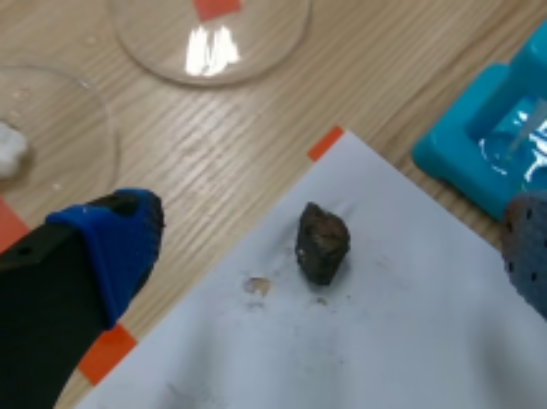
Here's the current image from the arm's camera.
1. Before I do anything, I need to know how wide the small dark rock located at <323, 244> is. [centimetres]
1.8 cm
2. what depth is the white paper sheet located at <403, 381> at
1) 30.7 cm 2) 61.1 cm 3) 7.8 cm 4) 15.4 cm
4
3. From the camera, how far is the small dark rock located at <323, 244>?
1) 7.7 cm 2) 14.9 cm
2
